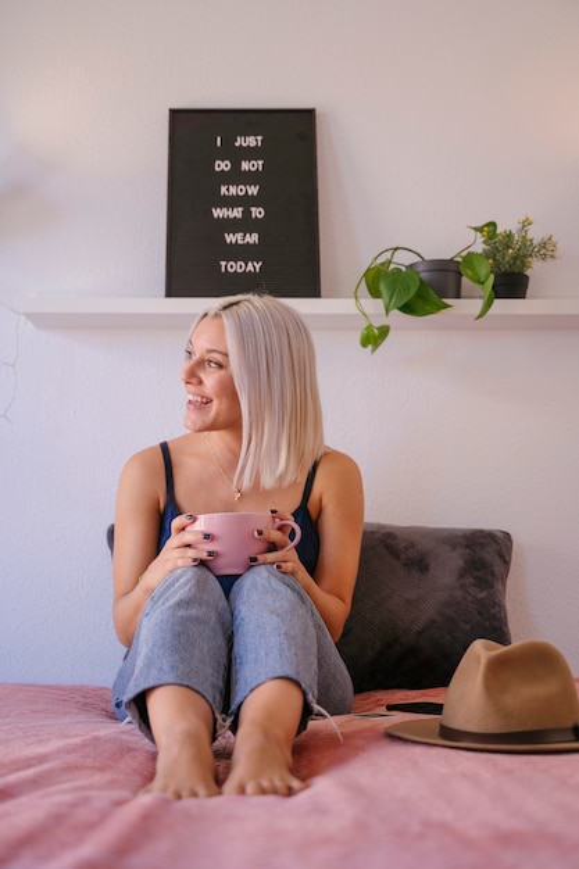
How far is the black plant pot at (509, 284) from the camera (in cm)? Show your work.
Edge pixels: (493, 285), (528, 285)
Real span ≈ 8.3 cm
Span in pixels = 528 - 493 = 35 px
Focal length ≈ 1030 px
Depth = focal length · real span / span in pixels = 1030 · 8.3 / 35 = 244.3 cm
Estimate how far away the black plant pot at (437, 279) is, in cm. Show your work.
Edge pixels: (408, 266), (459, 266)
Real span ≈ 12.1 cm
Span in pixels = 459 - 408 = 51 px
Depth = focal length · real span / span in pixels = 1030 · 12.1 / 51 = 244.4 cm
